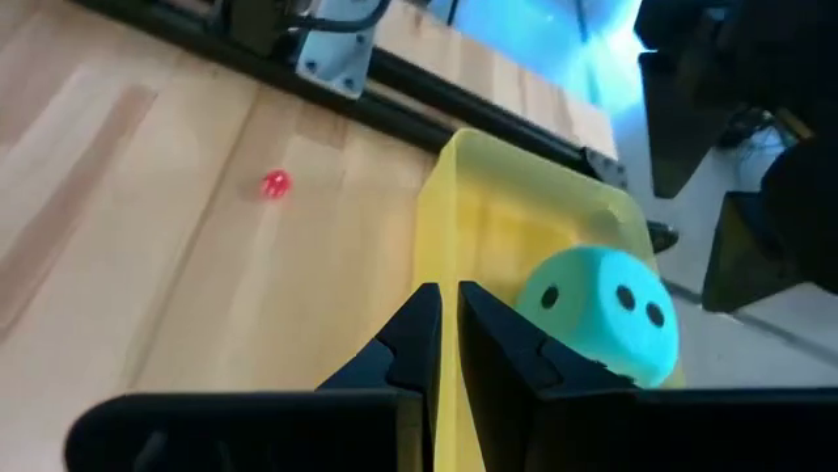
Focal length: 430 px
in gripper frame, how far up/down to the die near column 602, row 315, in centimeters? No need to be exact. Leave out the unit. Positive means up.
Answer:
-8
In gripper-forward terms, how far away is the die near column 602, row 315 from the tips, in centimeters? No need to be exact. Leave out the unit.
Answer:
13
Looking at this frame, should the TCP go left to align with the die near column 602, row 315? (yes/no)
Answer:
no
